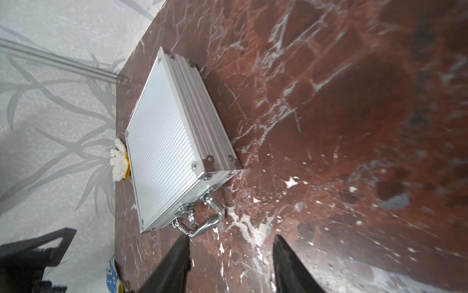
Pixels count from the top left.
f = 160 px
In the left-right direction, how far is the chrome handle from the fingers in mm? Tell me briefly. 22 mm left to line up with the chrome handle.
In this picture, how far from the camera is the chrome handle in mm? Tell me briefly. It's roughly 227 mm from the lens.
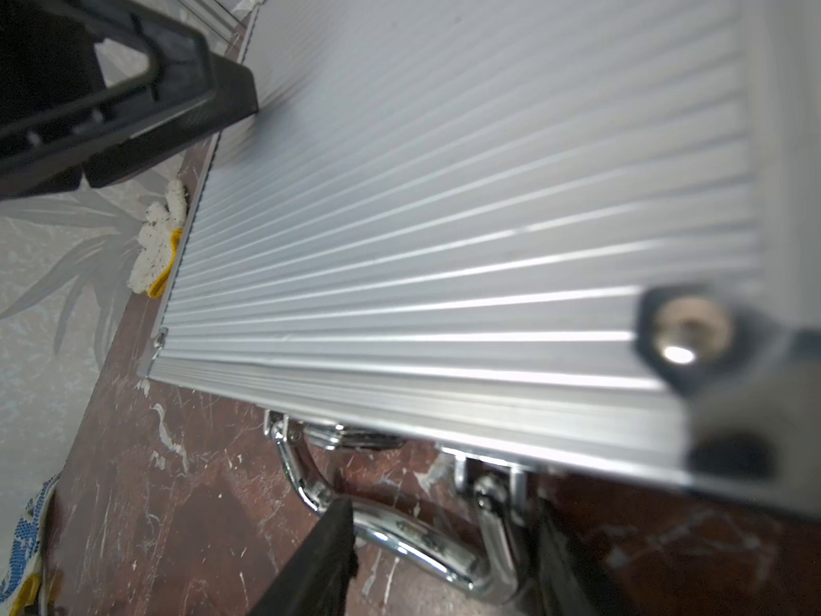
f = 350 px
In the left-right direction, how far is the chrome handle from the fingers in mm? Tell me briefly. 12 mm right to line up with the chrome handle.
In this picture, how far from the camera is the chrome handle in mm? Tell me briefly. It's roughly 97 mm from the lens.
